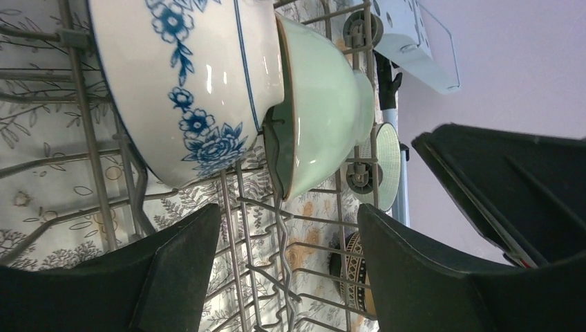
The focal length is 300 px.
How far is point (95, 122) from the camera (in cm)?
15.9
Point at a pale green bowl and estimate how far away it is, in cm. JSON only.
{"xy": [324, 114], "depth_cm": 15.8}
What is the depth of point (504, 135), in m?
0.140
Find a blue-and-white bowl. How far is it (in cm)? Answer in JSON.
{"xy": [190, 53], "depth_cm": 9.9}
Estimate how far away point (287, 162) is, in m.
0.166
